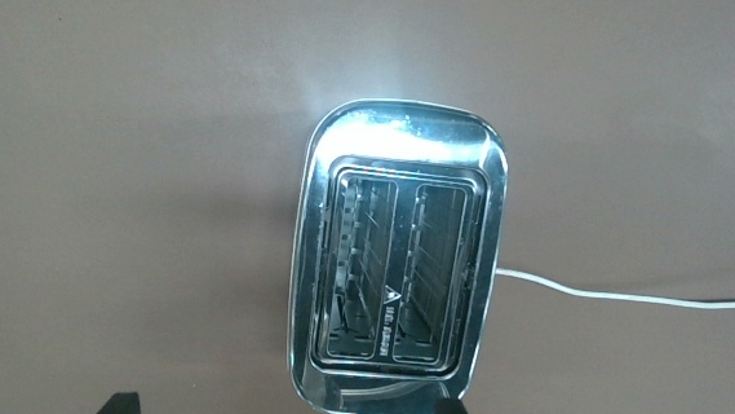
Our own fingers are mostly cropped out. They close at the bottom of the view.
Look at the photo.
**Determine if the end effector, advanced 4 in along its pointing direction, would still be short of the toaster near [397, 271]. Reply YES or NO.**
YES

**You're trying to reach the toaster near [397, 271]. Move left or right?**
Easy: right.

